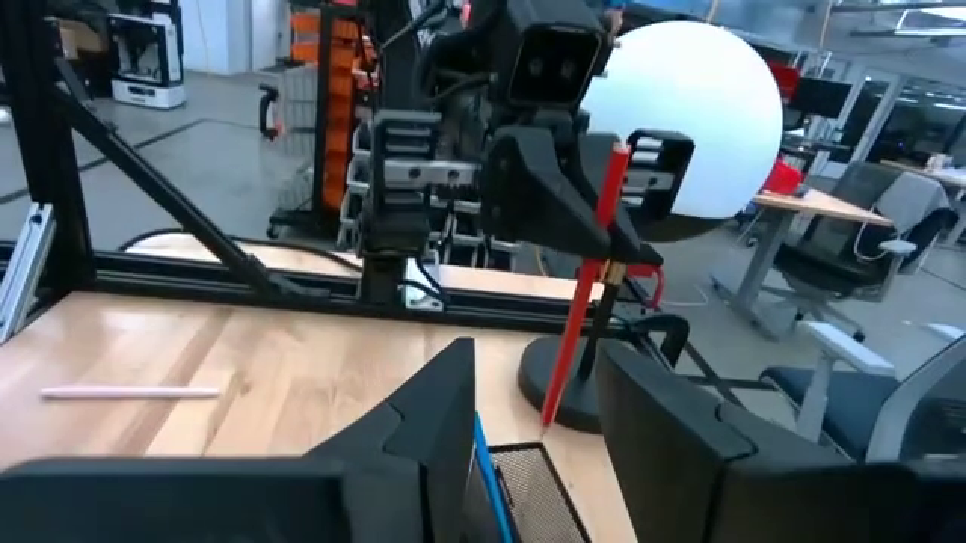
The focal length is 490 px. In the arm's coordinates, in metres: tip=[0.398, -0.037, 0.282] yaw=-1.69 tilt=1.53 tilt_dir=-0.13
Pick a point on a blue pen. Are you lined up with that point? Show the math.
Blue pen: pixel (485, 460)
Where the gripper would land, going straight down: below the picture
Gap right in the picture ≈ 0.021 m
Gap up in the picture ≈ 0.156 m
Picture right, in the arm's axes = (cos(yaw), sin(yaw)) = (cos(-1.69), sin(-1.69)) = (-0.119, -0.993)
Picture up, in the arm's axes = (-sin(yaw), cos(yaw)) = (0.993, -0.119)
Move = gap right × picture right + gap up × picture up = 0.021 × (-0.119, -0.993) + 0.156 × (0.993, -0.119) = (0.152, -0.039) m
Target = tip + move = (0.398, -0.037) + (0.152, -0.039) = (0.550, -0.076) m
Distance to move = √(0.152² + (-0.039)²) = 0.157 m
Lined up (within 0.02 m)? 0.157 ≥ 0.02, so no
